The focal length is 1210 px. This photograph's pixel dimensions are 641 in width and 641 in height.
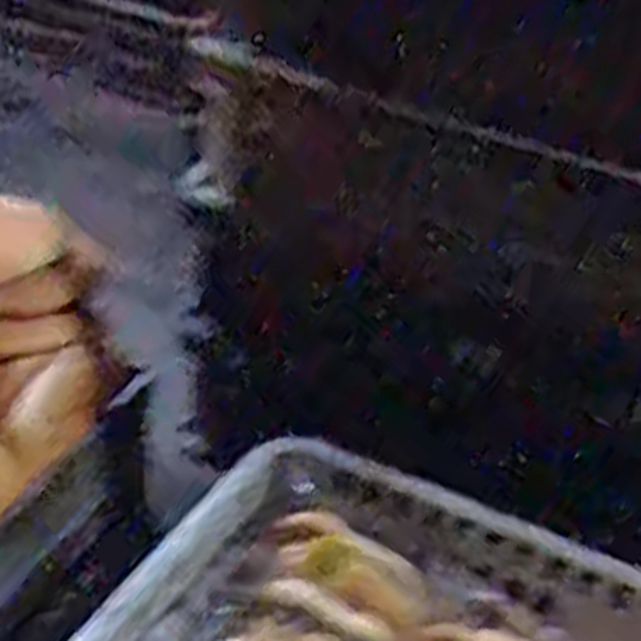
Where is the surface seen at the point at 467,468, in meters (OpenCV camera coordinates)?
(0.120, 0.121, 0.993)

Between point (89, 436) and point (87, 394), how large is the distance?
0.114ft

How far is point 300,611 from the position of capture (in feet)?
2.944

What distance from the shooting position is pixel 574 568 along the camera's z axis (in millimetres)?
906

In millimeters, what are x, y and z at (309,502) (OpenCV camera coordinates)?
(-9, 145, 960)

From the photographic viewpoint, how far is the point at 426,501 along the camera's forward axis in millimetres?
947

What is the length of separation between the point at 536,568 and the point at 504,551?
1.05 inches

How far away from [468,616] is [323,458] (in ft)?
0.549

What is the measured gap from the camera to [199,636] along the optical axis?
34.09 inches

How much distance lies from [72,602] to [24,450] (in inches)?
5.03

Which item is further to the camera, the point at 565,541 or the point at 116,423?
the point at 116,423

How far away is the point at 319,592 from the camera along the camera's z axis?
2.983 feet

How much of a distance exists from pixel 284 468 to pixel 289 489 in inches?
0.67

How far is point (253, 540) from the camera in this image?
952 mm

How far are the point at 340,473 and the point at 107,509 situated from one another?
0.197m

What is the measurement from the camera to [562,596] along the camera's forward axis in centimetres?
90.7

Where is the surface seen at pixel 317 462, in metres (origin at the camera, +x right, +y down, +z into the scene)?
(-0.002, 0.114, 0.970)

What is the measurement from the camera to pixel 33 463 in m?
0.954

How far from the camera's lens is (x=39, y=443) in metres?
0.955
